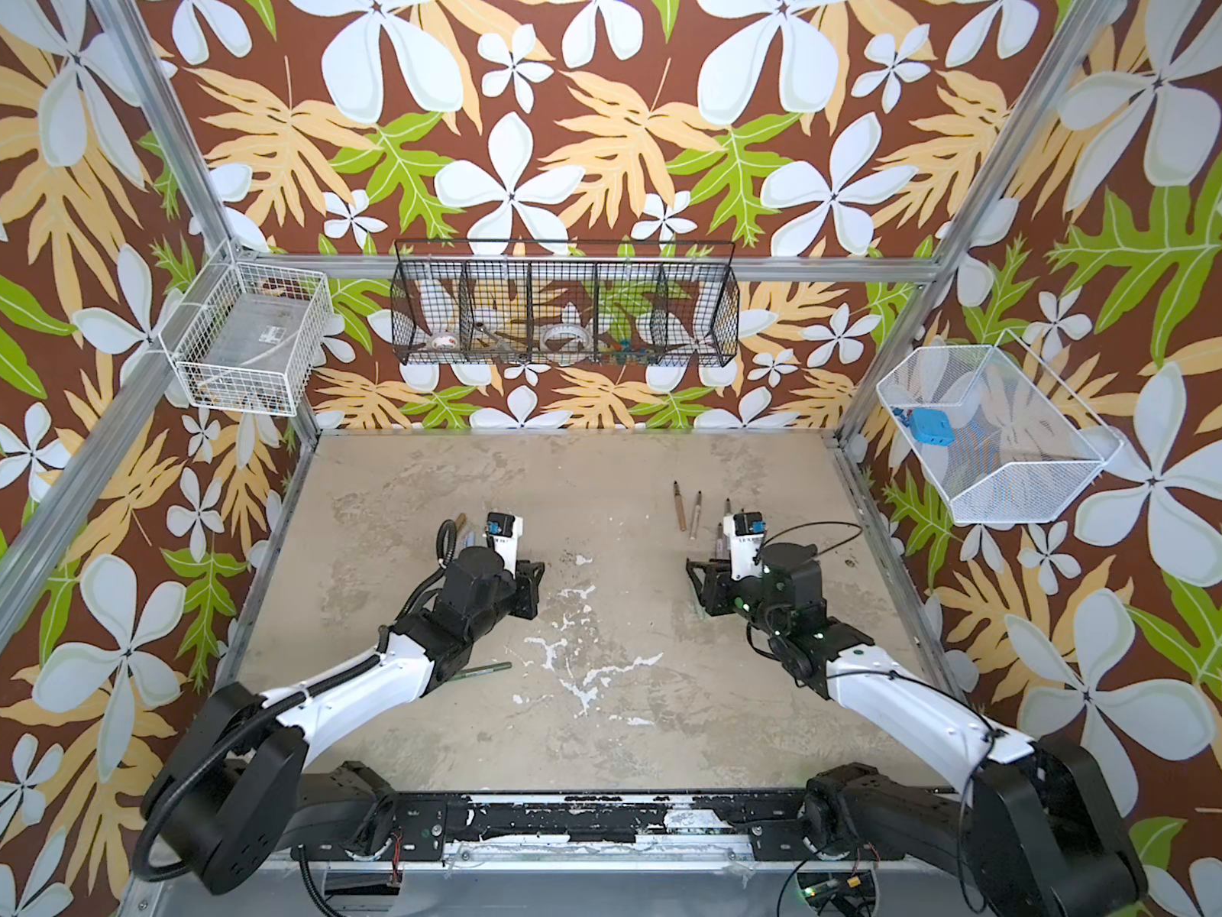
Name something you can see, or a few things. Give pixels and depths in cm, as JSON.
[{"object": "white mesh basket", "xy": [1022, 444], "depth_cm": 79.3}, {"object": "blue object in basket", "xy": [929, 426], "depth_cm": 87.2}, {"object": "black base rail", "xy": [757, 830], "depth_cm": 75.2}, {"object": "black wire basket", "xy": [468, 302], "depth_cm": 97.9}, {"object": "white wire basket", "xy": [248, 337], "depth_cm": 86.9}]
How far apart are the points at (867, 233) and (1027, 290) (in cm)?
24.6
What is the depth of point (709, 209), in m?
0.88
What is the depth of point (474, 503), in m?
1.11
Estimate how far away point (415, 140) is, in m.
0.81
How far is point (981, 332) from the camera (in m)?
0.87
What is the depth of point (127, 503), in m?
0.72
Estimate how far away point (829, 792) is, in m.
0.66
